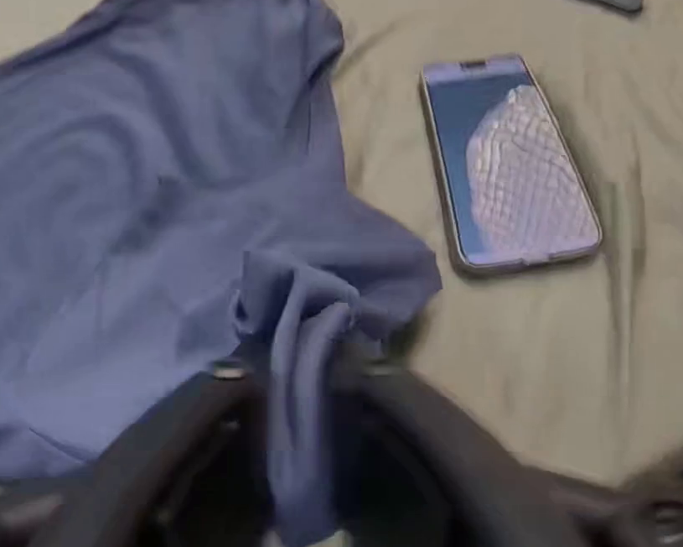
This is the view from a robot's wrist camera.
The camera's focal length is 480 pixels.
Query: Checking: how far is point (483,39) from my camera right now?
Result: 12 in
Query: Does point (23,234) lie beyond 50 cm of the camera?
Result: no
